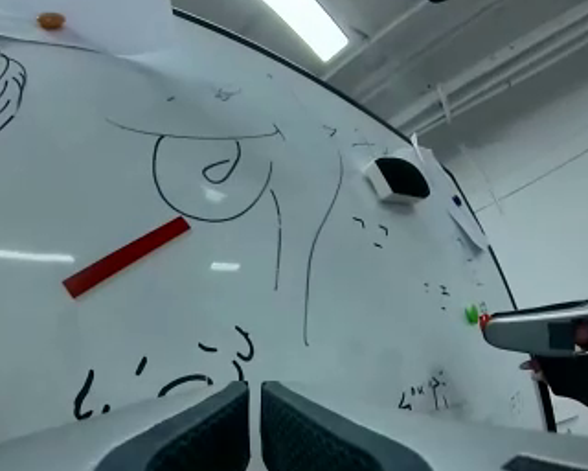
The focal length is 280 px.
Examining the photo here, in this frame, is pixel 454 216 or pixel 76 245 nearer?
pixel 76 245

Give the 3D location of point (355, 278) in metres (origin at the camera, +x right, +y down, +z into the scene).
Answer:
(0.054, 0.037, 0.240)

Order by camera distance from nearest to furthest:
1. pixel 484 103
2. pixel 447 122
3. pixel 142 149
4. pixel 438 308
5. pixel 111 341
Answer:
pixel 111 341, pixel 142 149, pixel 438 308, pixel 447 122, pixel 484 103

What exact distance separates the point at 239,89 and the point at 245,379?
29.6cm

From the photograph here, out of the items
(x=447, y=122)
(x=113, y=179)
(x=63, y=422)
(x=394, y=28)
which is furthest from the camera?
(x=447, y=122)

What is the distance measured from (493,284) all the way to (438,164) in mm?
352

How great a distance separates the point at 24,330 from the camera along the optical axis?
0.08m

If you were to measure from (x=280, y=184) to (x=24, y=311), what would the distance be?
206 millimetres

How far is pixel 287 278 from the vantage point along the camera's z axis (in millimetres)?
192

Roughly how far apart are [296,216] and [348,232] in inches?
2.48

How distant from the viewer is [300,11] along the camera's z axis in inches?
49.24

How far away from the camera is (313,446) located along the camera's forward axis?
74mm

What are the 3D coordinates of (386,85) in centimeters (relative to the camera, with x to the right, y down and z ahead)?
(87.3, -135.7, 237.0)

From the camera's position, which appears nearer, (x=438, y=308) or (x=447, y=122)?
(x=438, y=308)

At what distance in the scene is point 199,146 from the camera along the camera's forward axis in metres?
0.21

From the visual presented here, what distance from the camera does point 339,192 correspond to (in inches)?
11.82

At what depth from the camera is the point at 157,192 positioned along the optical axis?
161 millimetres

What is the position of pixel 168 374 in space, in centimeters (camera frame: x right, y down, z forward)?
(-5.8, 6.7, 11.4)

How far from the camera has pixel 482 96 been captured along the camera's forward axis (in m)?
2.10

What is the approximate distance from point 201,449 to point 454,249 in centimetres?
50.0

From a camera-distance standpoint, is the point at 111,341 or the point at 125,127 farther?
the point at 125,127

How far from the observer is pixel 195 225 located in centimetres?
16.7
